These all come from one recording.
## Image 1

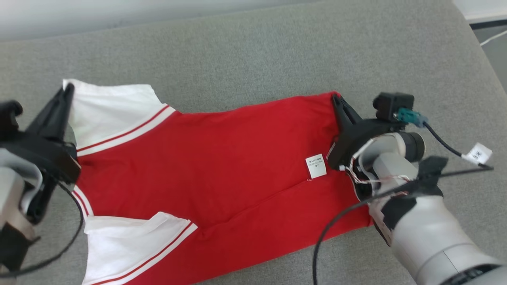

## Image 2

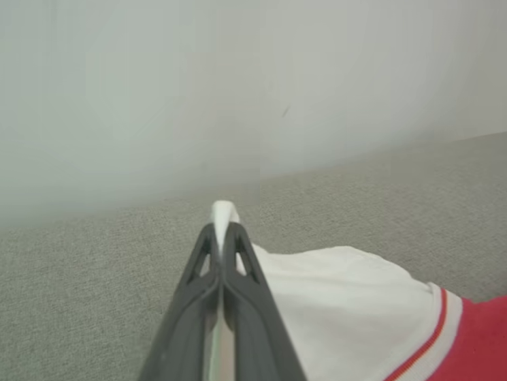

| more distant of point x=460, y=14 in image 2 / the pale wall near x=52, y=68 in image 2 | Point x=460, y=14 in image 2 |
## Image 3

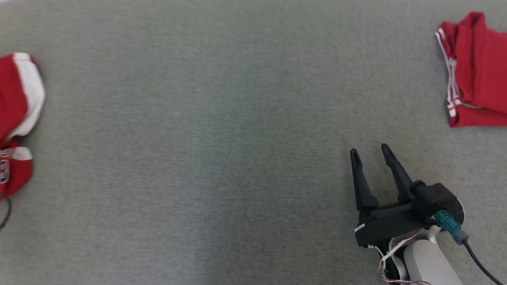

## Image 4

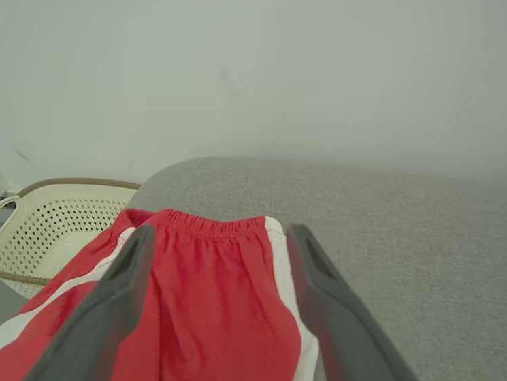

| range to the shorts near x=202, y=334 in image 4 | 0.16 meters |
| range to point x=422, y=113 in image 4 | 0.40 meters |
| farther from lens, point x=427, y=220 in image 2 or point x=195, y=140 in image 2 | Point x=195, y=140 in image 2 |
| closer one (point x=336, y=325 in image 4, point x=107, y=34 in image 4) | Point x=336, y=325 in image 4 |
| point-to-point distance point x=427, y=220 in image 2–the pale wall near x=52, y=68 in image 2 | 0.37 meters |
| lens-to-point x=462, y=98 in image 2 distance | 0.64 meters |
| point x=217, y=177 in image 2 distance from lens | 0.46 meters |
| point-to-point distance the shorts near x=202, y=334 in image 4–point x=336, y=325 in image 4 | 0.11 meters |
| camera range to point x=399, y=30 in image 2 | 0.48 meters |
